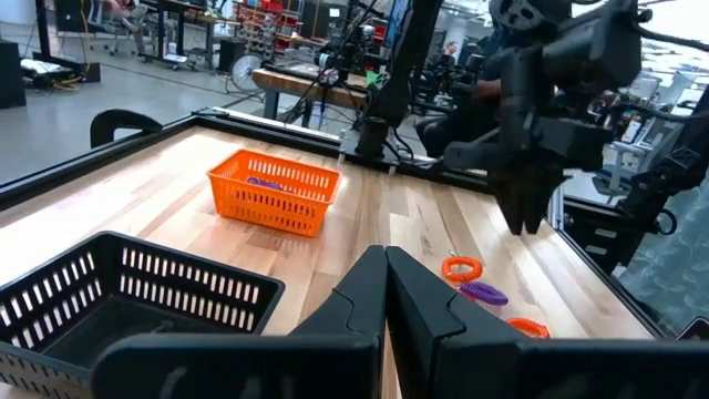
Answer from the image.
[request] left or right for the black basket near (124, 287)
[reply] left
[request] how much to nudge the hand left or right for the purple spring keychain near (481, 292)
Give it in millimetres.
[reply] 127 millimeters to the right
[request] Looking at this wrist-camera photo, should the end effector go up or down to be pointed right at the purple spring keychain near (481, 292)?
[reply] down
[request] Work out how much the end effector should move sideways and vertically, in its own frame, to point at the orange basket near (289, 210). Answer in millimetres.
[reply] 92 millimeters to the left and 99 millimeters down
